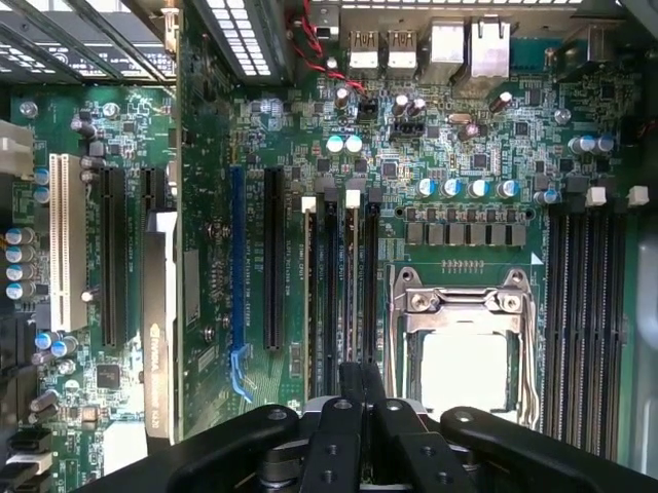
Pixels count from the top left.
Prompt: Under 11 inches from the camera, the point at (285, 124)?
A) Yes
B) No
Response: A

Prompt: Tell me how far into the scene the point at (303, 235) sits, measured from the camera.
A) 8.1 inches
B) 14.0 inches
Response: A

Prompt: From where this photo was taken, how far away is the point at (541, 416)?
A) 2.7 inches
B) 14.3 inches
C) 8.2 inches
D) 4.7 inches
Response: C

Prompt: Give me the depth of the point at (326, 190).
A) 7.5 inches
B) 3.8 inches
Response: A

